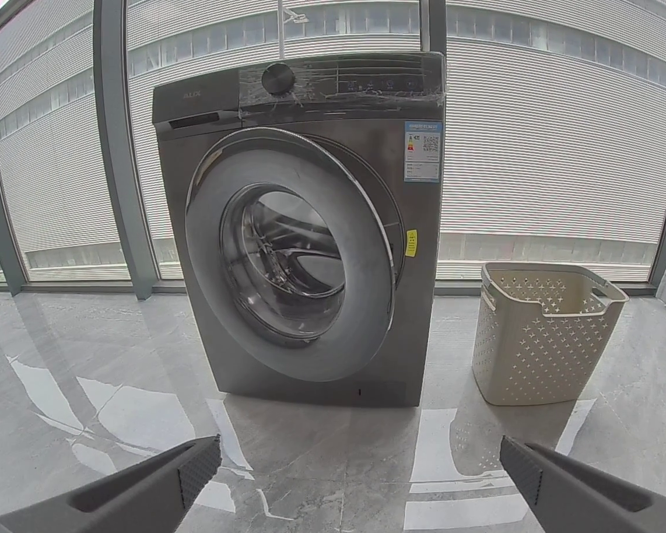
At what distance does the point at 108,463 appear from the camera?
1.958 ft

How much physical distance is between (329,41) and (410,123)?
916 millimetres

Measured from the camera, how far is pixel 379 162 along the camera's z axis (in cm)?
54.0

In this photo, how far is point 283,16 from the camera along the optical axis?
1.077 m

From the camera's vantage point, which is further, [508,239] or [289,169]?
[508,239]

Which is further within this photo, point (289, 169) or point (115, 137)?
point (115, 137)

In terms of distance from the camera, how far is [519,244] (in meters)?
1.314

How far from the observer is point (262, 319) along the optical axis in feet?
2.339

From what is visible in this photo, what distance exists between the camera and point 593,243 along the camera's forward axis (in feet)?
4.106

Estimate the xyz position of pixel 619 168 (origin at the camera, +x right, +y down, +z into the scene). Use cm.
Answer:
(137.9, -51.1, 108.0)

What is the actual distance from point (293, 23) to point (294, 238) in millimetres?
1069

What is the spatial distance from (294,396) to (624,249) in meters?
1.811

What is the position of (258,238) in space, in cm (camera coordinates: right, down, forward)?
(-16.3, -6.1, 65.4)

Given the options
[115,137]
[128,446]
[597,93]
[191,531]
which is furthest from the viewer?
[115,137]

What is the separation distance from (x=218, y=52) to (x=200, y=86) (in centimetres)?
91.3

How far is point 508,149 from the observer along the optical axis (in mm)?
1152

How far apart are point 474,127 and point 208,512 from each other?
1.541m

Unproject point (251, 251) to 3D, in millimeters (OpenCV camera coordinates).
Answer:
(-182, -34, 666)

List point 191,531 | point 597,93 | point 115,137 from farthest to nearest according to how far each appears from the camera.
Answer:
point 115,137
point 597,93
point 191,531

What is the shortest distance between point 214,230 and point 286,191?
0.616 ft

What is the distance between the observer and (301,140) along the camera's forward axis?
53.8 centimetres

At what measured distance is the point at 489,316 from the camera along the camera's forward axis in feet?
2.351

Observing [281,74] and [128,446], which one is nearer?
[281,74]
